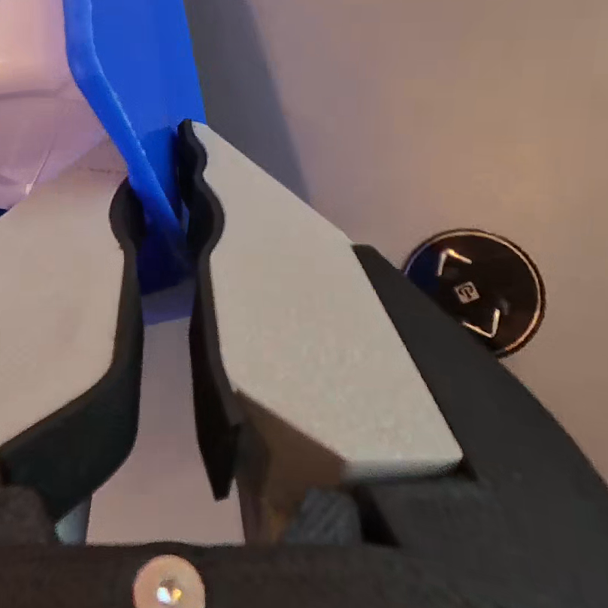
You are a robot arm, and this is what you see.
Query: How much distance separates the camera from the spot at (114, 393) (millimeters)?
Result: 72 millimeters or so.
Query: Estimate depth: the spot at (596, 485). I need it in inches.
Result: The camera is 3.0 inches from the spot at (596, 485).
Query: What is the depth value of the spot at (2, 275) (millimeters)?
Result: That's 81 millimeters.
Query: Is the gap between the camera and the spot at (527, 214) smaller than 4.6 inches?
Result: no
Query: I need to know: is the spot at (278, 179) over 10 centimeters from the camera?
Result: yes
